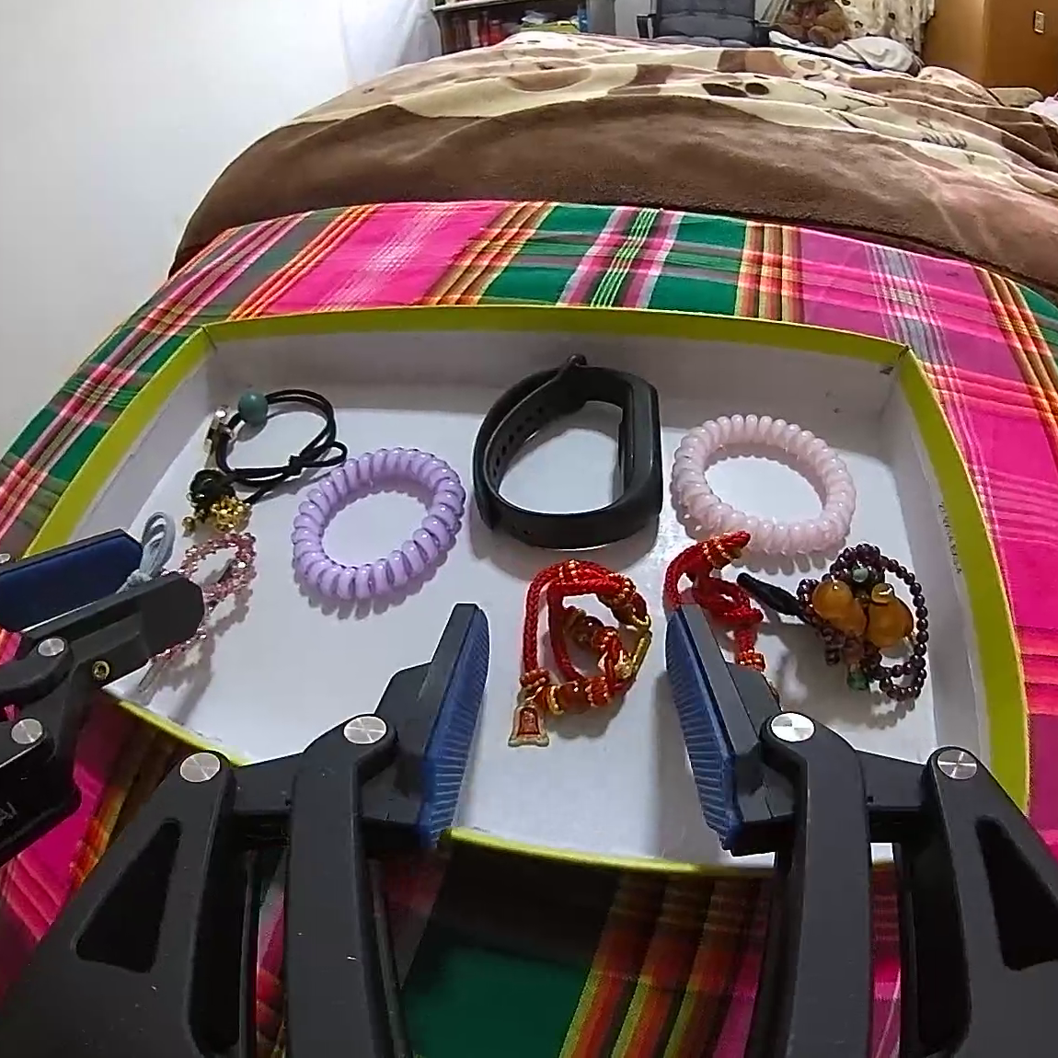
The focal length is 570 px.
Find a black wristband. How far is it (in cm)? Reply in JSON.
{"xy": [548, 396], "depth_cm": 17.8}
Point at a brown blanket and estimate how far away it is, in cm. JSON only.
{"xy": [922, 163], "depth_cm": 57.9}
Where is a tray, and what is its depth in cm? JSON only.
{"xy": [410, 378], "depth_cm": 20.1}
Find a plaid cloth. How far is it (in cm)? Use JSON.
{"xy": [625, 964], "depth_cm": 8.6}
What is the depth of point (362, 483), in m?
0.171
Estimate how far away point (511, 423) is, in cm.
17.1
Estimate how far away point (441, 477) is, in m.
0.164
